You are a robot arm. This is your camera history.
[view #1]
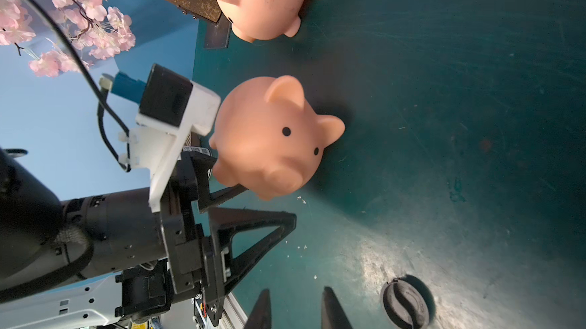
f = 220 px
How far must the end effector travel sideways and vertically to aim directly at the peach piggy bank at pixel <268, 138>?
19mm to the left, 33mm up
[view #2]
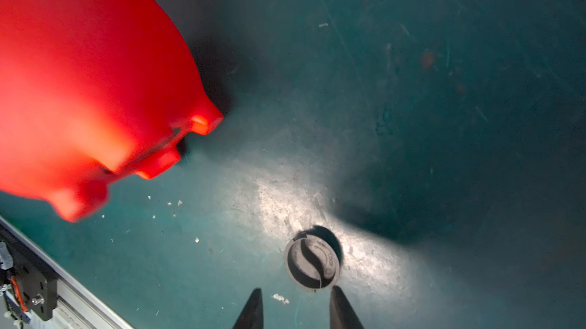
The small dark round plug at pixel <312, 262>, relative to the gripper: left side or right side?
Right
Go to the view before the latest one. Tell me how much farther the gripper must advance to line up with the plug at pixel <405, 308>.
51mm
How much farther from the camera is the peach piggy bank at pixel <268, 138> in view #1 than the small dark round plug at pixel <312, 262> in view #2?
33mm
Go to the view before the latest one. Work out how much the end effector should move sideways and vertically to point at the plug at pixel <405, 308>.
87mm to the right, 74mm down
